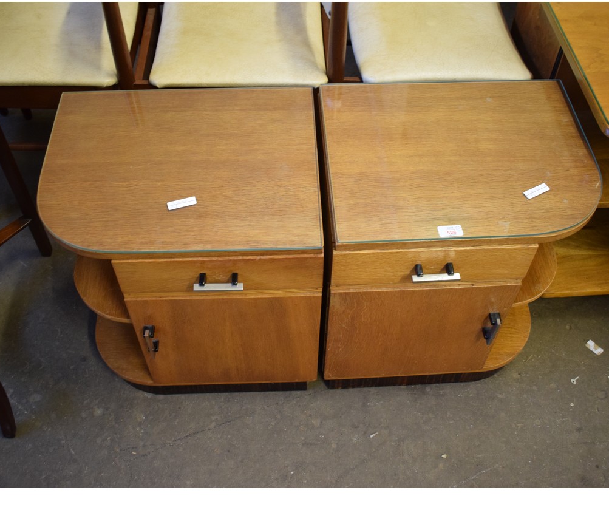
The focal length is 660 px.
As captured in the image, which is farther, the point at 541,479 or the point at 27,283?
the point at 27,283

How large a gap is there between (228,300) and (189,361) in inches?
9.4

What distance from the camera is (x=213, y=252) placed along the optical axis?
3.78ft

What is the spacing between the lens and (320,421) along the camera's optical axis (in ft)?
5.02

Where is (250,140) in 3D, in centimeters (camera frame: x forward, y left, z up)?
(130, 11, 22)

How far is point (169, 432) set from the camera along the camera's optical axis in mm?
1514

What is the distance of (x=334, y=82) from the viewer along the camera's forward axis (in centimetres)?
153

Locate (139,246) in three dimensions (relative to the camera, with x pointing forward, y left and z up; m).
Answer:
(1.15, 0.28, 0.01)

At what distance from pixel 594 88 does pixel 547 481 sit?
0.84 meters

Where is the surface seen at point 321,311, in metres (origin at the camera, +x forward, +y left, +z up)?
(1.43, -0.04, -0.13)

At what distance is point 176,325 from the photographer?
4.33ft

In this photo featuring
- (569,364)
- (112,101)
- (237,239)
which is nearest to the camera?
(237,239)

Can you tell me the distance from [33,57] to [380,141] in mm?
843

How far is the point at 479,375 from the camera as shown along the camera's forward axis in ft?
5.16

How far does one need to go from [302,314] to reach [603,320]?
34.3 inches

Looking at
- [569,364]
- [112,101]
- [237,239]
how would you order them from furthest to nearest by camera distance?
1. [569,364]
2. [112,101]
3. [237,239]

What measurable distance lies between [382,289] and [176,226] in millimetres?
399

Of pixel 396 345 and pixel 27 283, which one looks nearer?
pixel 396 345

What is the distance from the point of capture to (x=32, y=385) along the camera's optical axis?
5.18 feet

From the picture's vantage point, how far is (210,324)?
1.33 m

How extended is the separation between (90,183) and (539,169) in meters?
0.84

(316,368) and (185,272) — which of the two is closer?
(185,272)

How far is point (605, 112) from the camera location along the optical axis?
1.23 meters
